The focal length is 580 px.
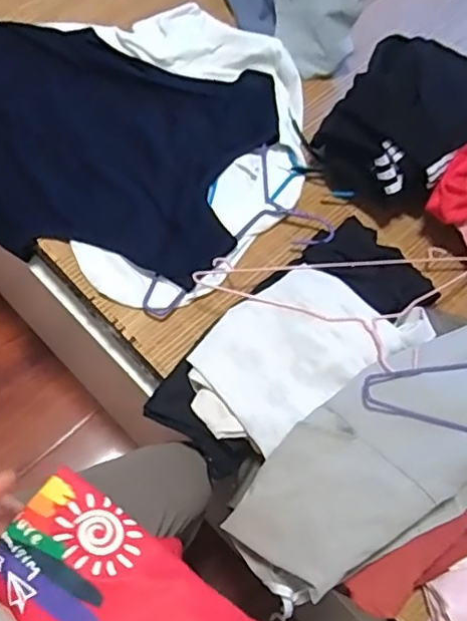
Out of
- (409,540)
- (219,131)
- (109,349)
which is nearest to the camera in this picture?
(409,540)

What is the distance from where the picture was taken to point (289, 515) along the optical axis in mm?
562

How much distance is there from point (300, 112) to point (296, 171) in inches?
4.23

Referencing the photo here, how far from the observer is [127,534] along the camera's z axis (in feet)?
1.320

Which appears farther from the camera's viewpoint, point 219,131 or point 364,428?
point 219,131

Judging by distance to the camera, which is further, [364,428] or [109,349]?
[109,349]

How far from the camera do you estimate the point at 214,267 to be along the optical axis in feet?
2.475

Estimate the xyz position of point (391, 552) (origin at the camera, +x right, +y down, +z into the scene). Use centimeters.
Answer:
(15.9, 25.1, 58.2)

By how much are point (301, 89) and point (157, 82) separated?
209mm

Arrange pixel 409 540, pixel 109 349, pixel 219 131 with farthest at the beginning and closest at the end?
pixel 219 131 → pixel 109 349 → pixel 409 540

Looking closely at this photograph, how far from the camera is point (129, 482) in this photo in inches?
24.02

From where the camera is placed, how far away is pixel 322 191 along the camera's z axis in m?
0.854

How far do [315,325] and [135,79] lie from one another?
1.532 feet

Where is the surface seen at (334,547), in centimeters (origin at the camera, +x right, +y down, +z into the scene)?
(9.6, 23.1, 54.2)

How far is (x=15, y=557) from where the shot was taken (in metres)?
0.391

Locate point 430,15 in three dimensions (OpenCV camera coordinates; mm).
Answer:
(305, -458, 1050)

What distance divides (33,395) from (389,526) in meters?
0.758

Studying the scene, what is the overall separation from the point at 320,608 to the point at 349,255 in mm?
558

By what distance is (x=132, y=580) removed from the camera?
38.6cm

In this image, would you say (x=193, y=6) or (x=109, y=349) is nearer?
(x=109, y=349)

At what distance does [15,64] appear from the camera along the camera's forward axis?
870 mm

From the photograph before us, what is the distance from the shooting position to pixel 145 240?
78.5cm

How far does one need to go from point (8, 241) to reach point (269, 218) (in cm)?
36.8
